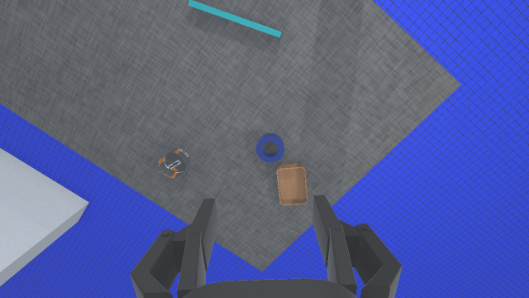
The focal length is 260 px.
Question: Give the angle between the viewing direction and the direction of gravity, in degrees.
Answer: 22

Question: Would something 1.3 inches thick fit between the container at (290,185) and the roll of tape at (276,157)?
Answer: No.

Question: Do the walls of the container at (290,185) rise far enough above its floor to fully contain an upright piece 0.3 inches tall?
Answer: Yes.

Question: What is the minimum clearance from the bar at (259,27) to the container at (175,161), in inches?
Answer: 10.2

